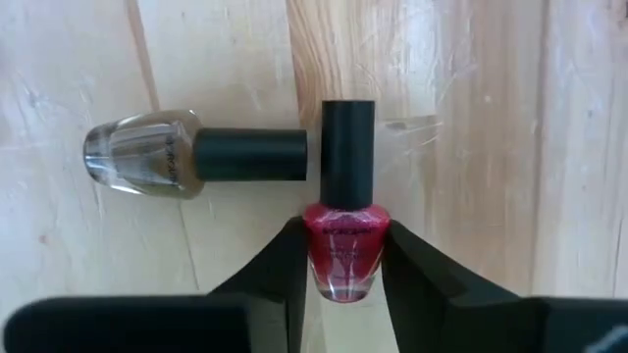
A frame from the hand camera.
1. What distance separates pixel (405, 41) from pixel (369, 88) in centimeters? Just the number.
1.6
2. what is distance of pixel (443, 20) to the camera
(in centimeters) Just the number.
8.7
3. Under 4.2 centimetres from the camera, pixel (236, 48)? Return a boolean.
false
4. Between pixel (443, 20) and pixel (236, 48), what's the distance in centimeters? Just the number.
5.7
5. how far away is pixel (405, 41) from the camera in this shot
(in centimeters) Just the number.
8.8
